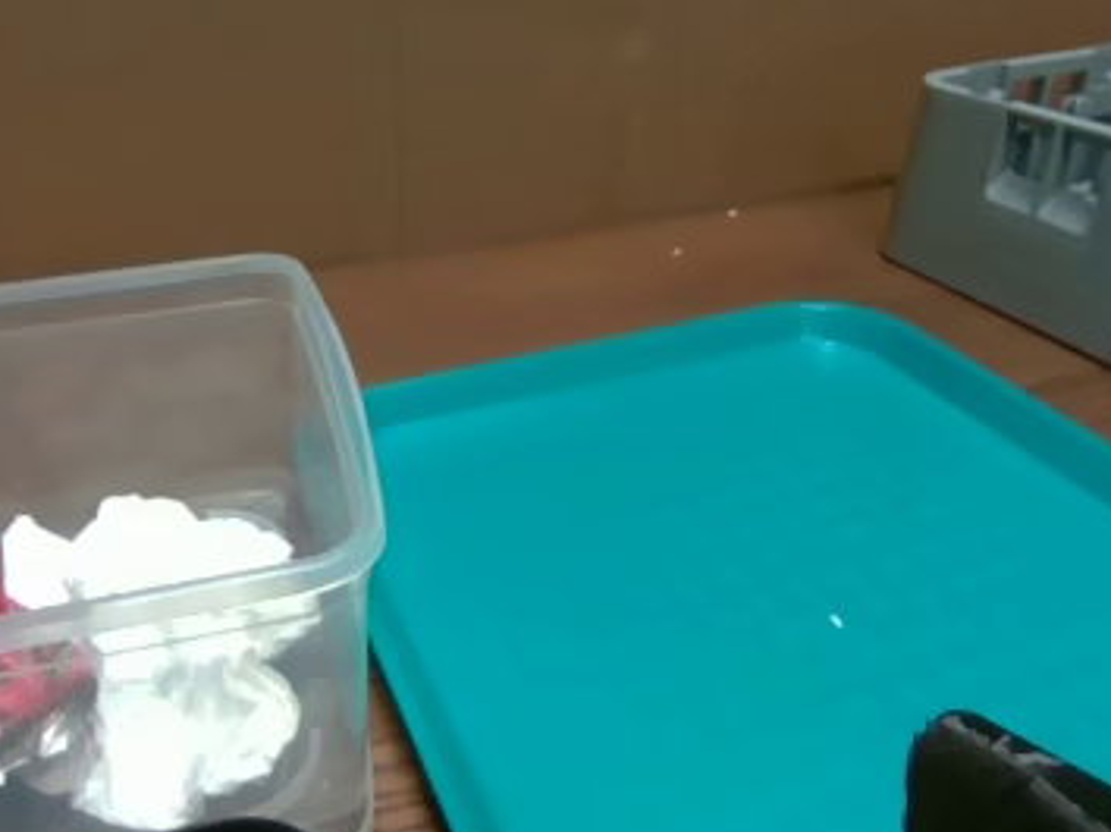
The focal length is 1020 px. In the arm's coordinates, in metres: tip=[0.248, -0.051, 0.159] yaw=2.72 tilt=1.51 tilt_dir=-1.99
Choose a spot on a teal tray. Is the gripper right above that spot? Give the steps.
Teal tray: at (761, 541)
Going straight down, the gripper lands: below the picture
Gap right in the picture ~ 0.119 m
Gap up in the picture ~ 0.236 m
Picture right, in the arm's axes = (cos(yaw), sin(yaw)) = (cos(2.72), sin(2.72)) = (-0.912, 0.409)
Picture up, in the arm's axes = (-sin(yaw), cos(yaw)) = (-0.409, -0.912)
Move = gap right * picture right + gap up * picture up = 0.119 * (-0.912, 0.409) + 0.236 * (-0.409, -0.912) = (-0.205, -0.167) m
Goal = tip + move = (0.248, -0.051) + (-0.205, -0.167) = (0.043, -0.218) m
Length of the move = sqrt((-0.205)**2 + (-0.167)**2) = 0.264 m
Lined up (within 0.02 m)? 0.264 >= 0.02, so no
